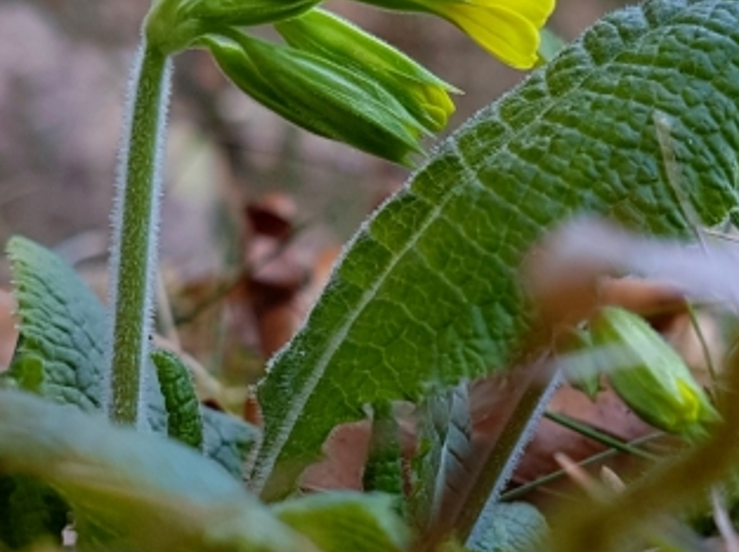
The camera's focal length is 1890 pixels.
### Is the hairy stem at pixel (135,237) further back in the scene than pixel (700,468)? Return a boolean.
true

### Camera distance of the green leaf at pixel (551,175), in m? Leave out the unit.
0.136

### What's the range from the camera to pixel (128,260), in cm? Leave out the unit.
14.1

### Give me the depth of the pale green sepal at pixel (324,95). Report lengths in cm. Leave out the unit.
15.2

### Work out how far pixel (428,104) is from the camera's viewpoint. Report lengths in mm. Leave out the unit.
157

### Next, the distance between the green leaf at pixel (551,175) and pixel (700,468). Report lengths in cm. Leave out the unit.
4.2

